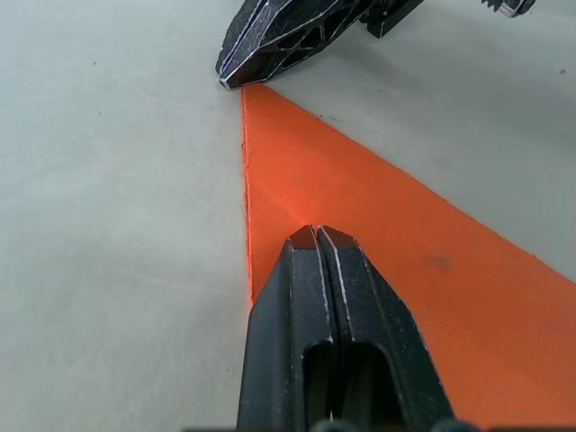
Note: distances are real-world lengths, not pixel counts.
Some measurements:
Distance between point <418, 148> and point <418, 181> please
0.5 inches
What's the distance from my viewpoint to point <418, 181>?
4.9 inches
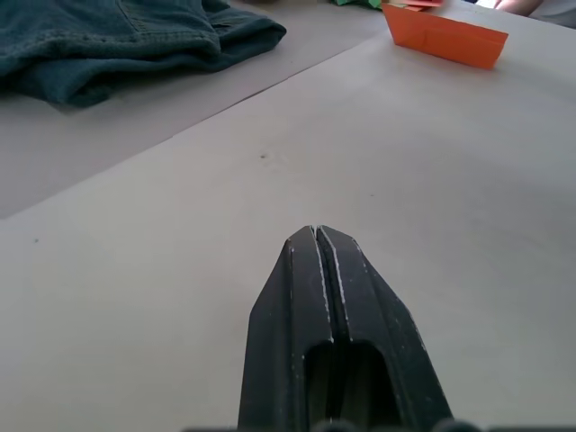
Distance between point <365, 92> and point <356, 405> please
11.7 inches
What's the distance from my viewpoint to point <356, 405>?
2.4 inches
